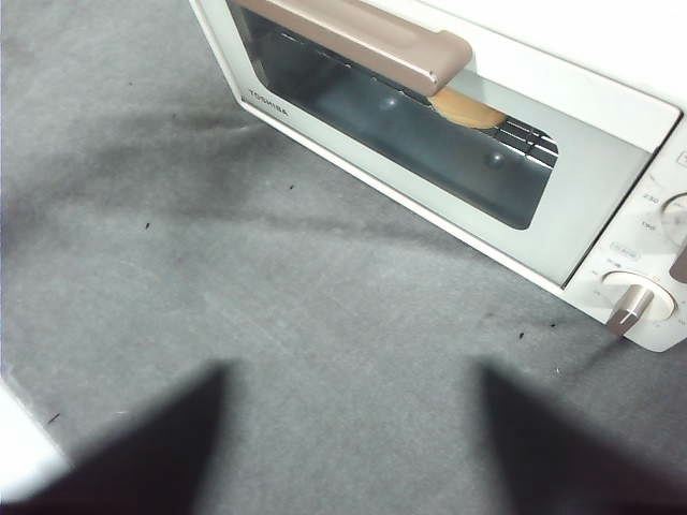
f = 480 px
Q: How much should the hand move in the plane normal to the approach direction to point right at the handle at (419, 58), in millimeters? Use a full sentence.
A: In the gripper's own frame, pointing the fingers straight at the handle at (419, 58) calls for a shift of 26 mm right and 76 mm up.
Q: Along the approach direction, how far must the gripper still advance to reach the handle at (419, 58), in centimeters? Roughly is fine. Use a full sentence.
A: Moving straight along its axis, the tool tip reaches the level of the handle at (419, 58) after 11 cm.
